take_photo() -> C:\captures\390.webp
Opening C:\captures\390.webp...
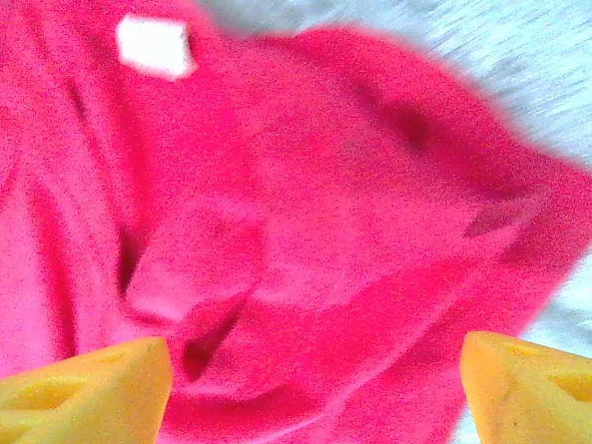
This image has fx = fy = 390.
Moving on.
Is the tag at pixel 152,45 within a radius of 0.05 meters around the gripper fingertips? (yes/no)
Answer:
no
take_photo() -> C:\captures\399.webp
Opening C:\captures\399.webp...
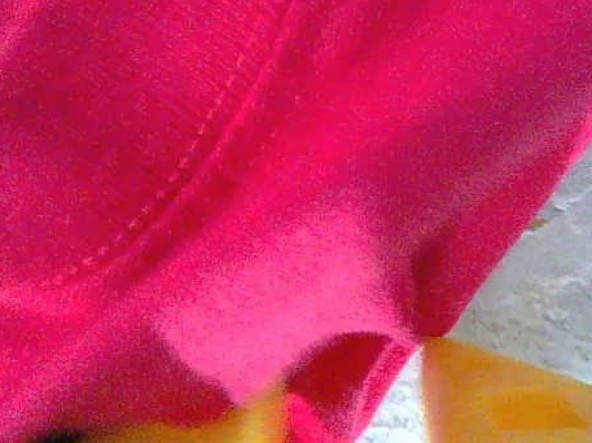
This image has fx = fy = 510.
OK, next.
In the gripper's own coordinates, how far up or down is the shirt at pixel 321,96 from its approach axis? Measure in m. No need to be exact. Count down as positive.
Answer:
-0.05
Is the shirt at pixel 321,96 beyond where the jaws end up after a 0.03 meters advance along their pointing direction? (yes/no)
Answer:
no
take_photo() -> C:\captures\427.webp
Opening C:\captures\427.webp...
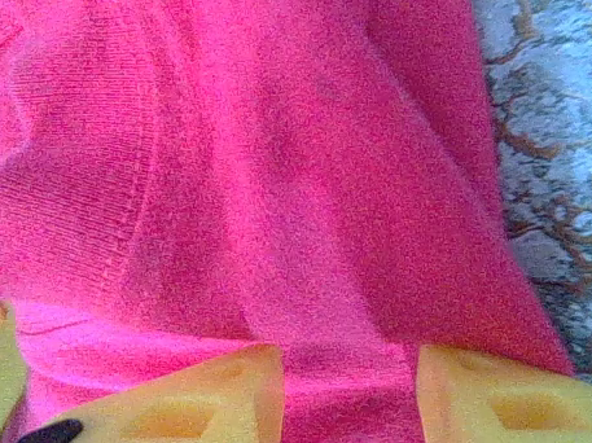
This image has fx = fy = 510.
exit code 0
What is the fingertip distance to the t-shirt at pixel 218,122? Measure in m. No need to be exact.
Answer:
0.05
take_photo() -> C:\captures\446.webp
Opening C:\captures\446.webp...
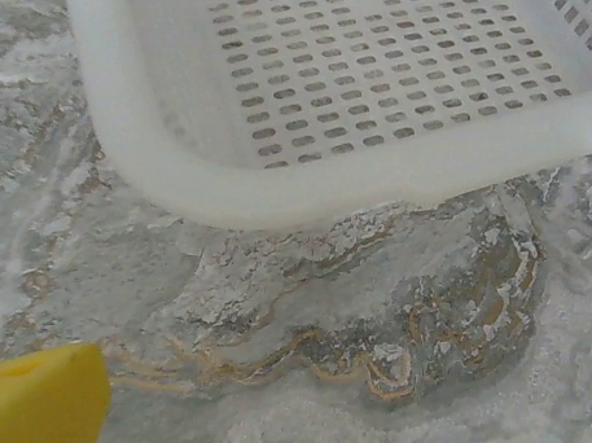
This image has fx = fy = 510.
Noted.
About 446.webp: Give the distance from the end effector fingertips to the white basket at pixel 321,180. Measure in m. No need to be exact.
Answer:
0.04
